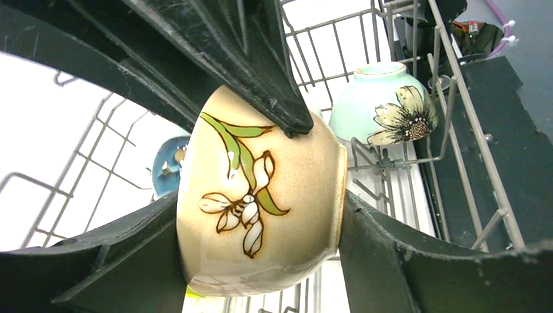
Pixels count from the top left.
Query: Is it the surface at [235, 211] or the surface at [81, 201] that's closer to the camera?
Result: the surface at [235, 211]
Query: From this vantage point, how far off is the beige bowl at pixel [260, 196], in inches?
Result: 4.3 inches
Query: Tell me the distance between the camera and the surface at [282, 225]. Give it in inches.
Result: 4.3 inches
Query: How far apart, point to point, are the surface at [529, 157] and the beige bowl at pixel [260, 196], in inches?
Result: 14.1 inches
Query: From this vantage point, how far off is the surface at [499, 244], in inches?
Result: 11.1 inches
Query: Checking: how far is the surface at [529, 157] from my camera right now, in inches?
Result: 12.4 inches
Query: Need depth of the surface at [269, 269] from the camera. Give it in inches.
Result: 4.4 inches
